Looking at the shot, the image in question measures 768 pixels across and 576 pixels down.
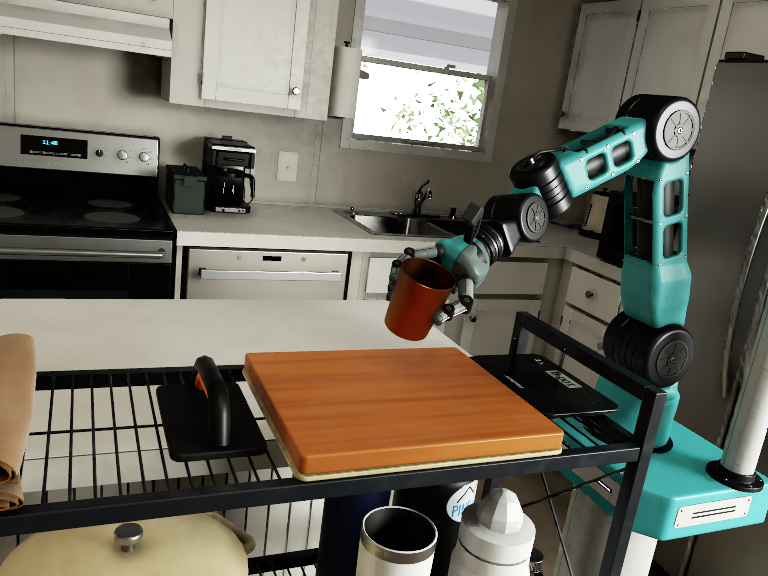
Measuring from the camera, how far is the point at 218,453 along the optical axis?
0.70 meters

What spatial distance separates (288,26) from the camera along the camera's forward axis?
2593mm

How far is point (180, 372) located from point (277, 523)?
1.562 ft

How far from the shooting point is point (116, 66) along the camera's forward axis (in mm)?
2699

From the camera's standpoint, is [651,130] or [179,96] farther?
[179,96]

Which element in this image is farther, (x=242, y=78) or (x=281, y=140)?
(x=281, y=140)

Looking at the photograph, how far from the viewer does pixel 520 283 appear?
299.9 centimetres

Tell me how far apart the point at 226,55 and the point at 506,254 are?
1925mm

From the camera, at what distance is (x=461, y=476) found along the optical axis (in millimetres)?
761

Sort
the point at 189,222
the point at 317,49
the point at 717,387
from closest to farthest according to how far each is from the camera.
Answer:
the point at 717,387
the point at 189,222
the point at 317,49

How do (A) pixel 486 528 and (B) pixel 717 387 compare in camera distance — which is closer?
(A) pixel 486 528

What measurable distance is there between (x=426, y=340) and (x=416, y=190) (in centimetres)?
175.3

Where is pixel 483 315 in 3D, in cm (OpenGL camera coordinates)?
(43.0, -11.9, -298.0)

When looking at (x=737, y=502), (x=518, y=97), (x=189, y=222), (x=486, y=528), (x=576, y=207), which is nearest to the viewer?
(x=486, y=528)

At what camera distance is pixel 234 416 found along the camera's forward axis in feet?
2.56

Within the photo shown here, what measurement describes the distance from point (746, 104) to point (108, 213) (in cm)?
209.5

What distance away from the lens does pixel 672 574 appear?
2.20 meters

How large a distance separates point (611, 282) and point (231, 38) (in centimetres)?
174.3

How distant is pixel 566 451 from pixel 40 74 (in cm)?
254.8

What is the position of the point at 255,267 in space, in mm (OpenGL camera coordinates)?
(-467, 75, -2507)

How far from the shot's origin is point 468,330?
2964 mm

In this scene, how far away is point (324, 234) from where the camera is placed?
2.61 meters

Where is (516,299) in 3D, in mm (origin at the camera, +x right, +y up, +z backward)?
(581, -50, -3021)
